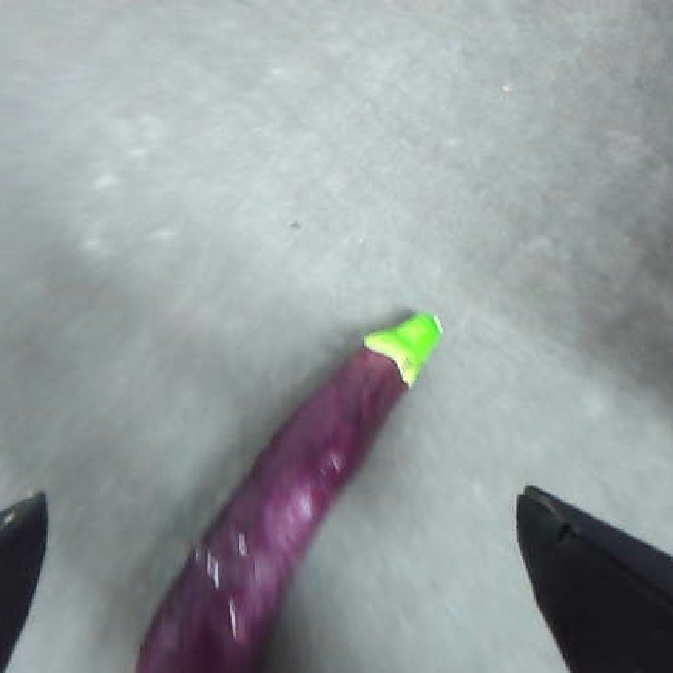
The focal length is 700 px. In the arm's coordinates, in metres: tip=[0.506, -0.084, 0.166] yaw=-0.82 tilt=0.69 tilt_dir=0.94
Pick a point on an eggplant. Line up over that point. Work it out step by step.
Eggplant: pixel (273, 533)
Where the gripper would land: (345, 558)
Offset right in the picture ≈ -0.021 m
Offset up in the picture ≈ 0.006 m
Picture right, in the arm's axes = (cos(yaw), sin(yaw)) = (cos(-0.82), sin(-0.82)) = (0.682, -0.731)
Picture up, in the arm's axes = (-sin(yaw), cos(yaw)) = (0.731, 0.682)
Move = offset right * picture right + offset up * picture up = -0.021 * (0.682, -0.731) + 0.006 * (0.731, 0.682) = (-0.010, 0.019) m
Target = tip + move = (0.506, -0.084) + (-0.010, 0.019) = (0.496, -0.065) m
Length of the move = sqrt((-0.010)^2 + 0.019^2) = 0.021 m
Already lined up (within 0.02 m)? 0.021 >= 0.02, so no
